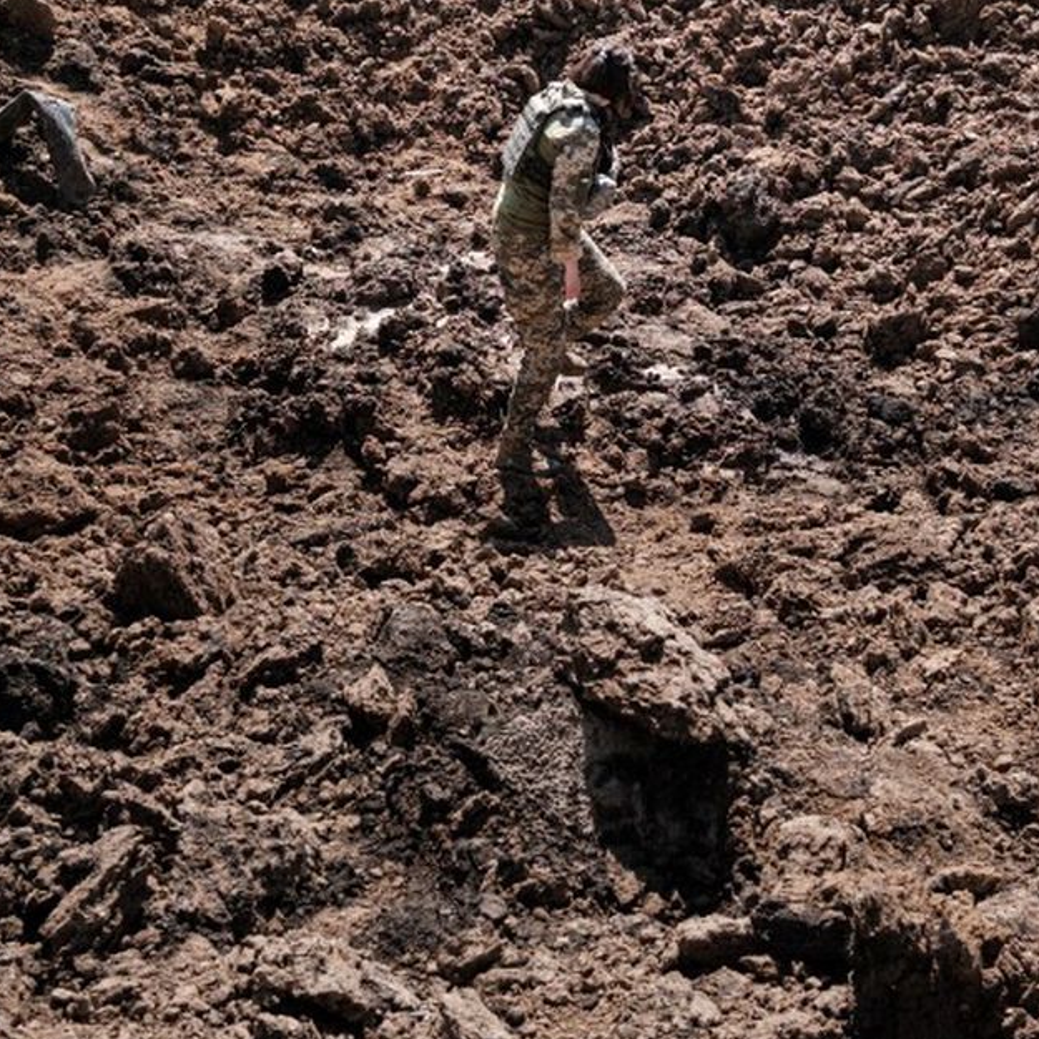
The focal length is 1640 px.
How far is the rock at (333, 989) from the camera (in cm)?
370.7
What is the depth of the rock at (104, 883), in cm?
391.4
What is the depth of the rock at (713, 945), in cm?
391.8
